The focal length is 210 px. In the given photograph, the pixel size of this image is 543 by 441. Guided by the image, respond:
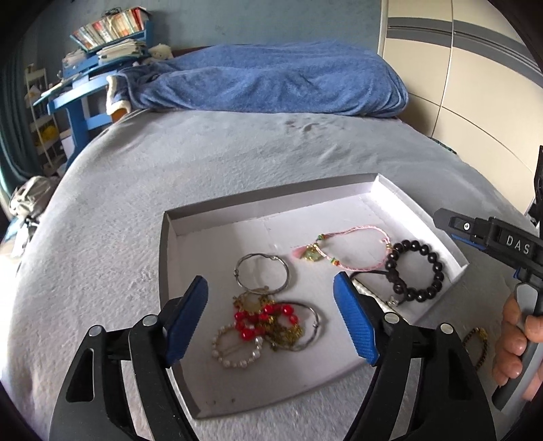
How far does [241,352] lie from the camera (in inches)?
5.16

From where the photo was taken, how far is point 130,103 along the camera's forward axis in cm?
59.9

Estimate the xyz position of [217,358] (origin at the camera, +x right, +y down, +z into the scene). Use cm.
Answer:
(-4.0, 9.8, 12.7)

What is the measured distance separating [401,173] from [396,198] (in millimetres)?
184

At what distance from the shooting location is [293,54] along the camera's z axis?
789 millimetres

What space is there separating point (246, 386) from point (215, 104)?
33.97 inches

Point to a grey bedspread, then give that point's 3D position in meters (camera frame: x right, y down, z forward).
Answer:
(237, 153), at (-0.066, -0.139, 0.388)

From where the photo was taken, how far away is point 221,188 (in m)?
0.30

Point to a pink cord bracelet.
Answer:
(349,248)

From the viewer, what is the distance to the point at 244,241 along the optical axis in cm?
22.0

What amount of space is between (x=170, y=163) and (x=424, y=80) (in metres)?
1.76

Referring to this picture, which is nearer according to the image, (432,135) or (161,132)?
(161,132)

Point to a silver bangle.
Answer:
(261, 274)

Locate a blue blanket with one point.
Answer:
[271, 78]

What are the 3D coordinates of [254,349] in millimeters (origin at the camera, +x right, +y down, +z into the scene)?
(-12, 91, 132)

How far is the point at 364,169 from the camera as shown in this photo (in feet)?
1.25

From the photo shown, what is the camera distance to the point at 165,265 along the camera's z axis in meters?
0.16

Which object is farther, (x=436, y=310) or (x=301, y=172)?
(x=301, y=172)

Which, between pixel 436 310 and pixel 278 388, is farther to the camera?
pixel 436 310

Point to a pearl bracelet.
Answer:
[234, 349]

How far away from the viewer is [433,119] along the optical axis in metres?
1.03

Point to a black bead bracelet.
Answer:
(415, 271)

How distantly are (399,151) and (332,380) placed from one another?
59.4 cm
